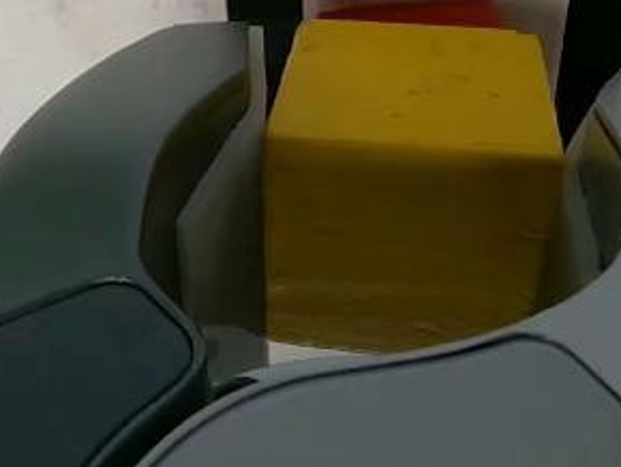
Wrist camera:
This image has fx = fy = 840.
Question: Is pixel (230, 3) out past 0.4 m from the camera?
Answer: Nope

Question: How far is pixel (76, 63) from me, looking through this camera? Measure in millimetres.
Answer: 197

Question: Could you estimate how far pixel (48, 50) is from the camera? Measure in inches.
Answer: 7.7

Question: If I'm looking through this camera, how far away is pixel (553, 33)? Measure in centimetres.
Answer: 19.5

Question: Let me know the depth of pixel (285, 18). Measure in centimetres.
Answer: 19.1

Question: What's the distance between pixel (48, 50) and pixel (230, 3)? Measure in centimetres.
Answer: 4.6

